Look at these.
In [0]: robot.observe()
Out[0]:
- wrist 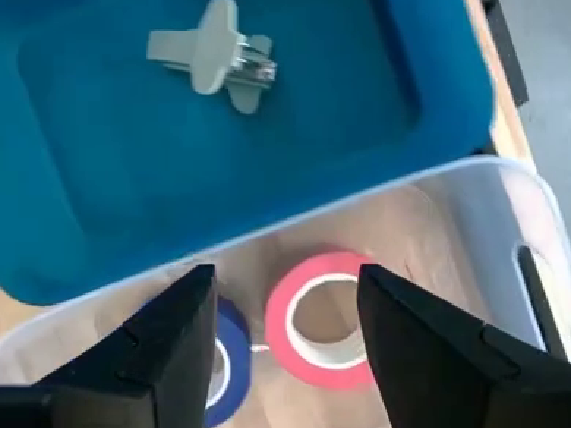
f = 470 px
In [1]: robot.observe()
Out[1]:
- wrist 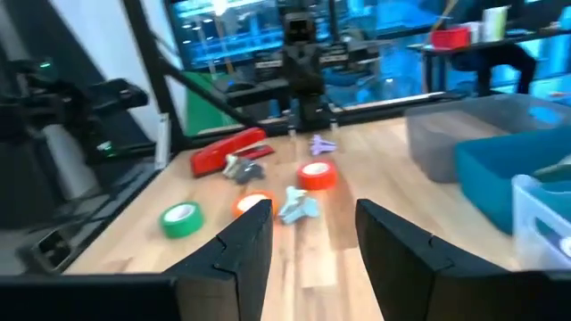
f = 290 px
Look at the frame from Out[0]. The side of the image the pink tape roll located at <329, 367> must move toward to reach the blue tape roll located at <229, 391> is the left.
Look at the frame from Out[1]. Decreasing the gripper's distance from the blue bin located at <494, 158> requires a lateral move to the right.
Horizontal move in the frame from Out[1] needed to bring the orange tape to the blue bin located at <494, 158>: right.
